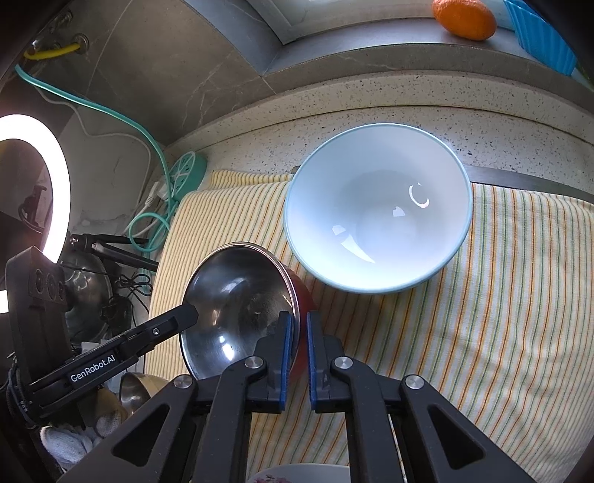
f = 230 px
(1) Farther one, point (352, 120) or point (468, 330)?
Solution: Point (352, 120).
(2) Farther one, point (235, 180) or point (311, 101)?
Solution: Point (235, 180).
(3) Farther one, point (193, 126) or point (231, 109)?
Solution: Point (193, 126).
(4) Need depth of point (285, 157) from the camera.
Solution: Roughly 286 mm.
